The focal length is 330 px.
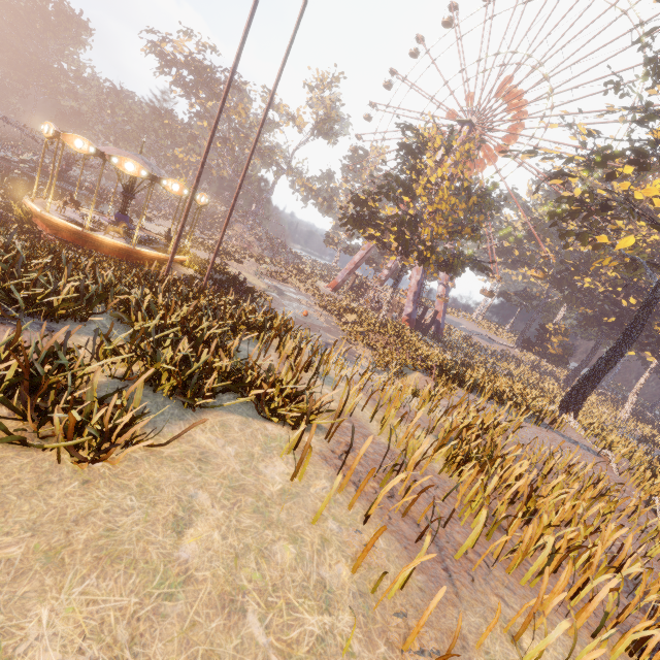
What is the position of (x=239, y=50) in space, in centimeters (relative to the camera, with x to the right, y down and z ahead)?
(-289, -897, 1058)

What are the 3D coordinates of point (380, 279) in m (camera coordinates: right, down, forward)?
(7.59, -7.59, 50.09)

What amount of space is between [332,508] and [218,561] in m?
2.15

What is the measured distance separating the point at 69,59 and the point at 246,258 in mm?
75281

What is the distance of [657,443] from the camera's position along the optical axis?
37.2 m

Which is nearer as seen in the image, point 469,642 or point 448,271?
point 469,642

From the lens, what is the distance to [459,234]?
28.3 metres

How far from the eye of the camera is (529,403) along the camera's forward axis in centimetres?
2002

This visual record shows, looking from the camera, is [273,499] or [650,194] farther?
[650,194]

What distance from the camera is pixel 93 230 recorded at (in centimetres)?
2073

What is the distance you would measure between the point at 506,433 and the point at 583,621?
9.57m

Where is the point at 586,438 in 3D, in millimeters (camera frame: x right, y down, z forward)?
(15640, 6640, 20141)

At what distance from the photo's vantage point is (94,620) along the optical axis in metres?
2.95

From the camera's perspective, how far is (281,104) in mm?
58406

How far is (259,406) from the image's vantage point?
7527mm

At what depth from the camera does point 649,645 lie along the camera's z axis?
521 centimetres

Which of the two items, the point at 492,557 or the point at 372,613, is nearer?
the point at 372,613

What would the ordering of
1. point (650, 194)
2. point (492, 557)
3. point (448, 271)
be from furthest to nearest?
point (448, 271) > point (650, 194) > point (492, 557)

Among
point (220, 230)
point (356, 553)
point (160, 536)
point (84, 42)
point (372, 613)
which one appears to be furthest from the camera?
point (84, 42)

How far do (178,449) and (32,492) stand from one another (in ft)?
5.97

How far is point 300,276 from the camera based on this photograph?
47219mm

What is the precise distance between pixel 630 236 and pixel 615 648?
21713 mm

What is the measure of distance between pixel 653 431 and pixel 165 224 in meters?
67.7
